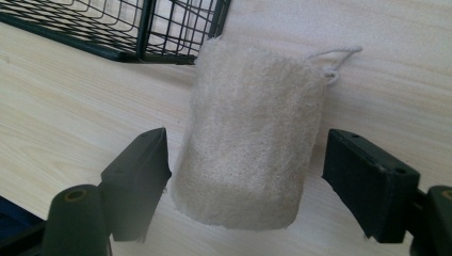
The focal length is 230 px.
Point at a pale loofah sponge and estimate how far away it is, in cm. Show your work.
Position in the image: (251, 140)
Edge pixels: (231, 227), (266, 50)
Span in the image = √((266 - 231)² + (227 - 50)²) = 180 px
True span ≈ 6.3 cm
Depth = focal length × true span / span in the image = 230 × 6.3 / 180 = 8.1 cm
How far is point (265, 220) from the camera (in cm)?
7.7
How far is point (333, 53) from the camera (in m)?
0.13
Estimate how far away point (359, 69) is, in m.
0.13
